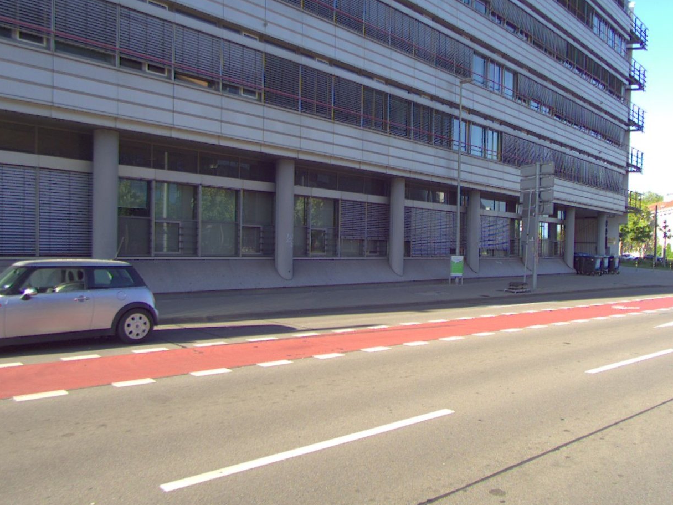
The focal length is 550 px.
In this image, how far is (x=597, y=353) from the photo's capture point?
844 cm

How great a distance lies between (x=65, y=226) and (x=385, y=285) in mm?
11738

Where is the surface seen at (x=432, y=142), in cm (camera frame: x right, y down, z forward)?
(408, -451, 2327)

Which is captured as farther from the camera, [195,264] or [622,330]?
[195,264]

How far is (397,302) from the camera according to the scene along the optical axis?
1675 cm

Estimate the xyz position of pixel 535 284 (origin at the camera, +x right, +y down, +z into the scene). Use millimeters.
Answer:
(8643, 1351, 23739)

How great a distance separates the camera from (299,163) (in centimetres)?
1974

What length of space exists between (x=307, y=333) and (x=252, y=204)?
898 centimetres

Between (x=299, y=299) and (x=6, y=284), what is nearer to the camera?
(x=6, y=284)

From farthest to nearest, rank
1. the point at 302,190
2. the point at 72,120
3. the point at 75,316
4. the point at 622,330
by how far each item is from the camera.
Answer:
the point at 302,190
the point at 72,120
the point at 622,330
the point at 75,316

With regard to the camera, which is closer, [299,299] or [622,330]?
[622,330]

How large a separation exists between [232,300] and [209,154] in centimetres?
485

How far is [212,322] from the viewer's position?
12.1 meters

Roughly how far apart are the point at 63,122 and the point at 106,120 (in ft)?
3.23

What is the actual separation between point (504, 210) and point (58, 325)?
82.7 feet

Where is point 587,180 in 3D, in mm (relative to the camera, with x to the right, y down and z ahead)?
(16395, -4534, 35614)

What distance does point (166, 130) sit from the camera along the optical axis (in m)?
14.9

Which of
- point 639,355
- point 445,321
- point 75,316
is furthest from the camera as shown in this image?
point 445,321

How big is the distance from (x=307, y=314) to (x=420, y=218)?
1200cm

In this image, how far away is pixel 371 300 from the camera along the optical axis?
16.6 meters

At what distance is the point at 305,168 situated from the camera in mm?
19951

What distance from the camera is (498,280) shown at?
25.7m

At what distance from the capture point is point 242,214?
1810cm
